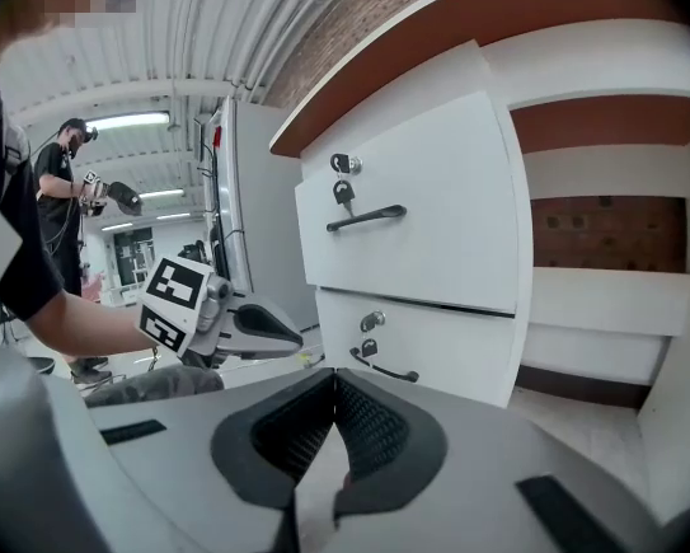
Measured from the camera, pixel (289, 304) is one hundred nineteen centimetres away.
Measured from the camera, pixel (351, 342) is thirty centimetres away.
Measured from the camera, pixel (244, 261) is one hundred centimetres away.
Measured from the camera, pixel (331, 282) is twenty-nine centimetres away.
